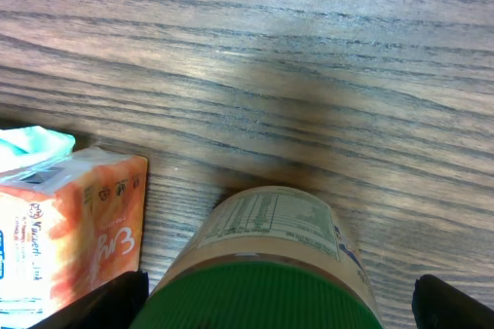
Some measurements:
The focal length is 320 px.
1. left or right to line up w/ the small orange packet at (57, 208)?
left
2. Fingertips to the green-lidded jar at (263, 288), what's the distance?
3.2 cm
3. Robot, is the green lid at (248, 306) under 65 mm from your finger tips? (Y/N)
Y
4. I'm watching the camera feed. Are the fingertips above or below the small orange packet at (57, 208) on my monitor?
below
